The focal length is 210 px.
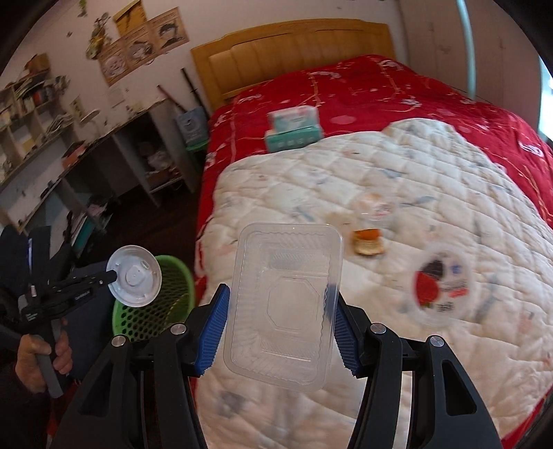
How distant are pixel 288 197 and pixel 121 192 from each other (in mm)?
2317

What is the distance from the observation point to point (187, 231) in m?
1.273

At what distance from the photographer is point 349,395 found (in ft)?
0.485

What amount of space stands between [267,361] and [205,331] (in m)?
0.049

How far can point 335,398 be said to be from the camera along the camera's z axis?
15.0 cm

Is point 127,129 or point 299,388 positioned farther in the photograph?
point 127,129

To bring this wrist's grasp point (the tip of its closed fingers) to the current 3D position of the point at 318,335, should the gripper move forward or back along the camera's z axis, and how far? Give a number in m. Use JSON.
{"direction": "back", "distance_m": 0.029}

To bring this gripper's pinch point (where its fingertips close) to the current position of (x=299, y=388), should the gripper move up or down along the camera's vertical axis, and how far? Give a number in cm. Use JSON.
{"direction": "down", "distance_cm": 4.4}

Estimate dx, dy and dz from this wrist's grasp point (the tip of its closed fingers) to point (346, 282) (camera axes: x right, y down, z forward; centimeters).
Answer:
(8.3, 2.1, 11.3)

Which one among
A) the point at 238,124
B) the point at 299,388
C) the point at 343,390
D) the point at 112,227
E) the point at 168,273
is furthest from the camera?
the point at 112,227

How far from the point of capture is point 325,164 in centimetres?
42.9

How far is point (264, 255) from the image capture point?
0.403 feet

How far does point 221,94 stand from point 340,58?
3.420 ft

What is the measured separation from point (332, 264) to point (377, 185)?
0.313 meters

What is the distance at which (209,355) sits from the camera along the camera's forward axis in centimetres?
7.2

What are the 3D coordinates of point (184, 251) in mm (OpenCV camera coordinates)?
(-535, 96, 1167)

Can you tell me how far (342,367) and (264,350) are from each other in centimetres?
11.4

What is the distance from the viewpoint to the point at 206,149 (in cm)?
154.4

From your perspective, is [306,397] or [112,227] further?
[112,227]

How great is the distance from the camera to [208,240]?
1.176ft

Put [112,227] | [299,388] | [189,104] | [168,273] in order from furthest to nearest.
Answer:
[112,227] → [189,104] → [168,273] → [299,388]

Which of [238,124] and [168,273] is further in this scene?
[238,124]

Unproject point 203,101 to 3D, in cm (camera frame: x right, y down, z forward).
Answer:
(-60.6, -112.0, 144.7)

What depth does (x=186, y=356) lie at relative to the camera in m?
0.061

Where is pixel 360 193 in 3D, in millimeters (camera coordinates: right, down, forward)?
(150, -74, 352)

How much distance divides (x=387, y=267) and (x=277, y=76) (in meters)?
1.686

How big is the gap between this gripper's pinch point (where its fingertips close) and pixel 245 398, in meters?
0.144
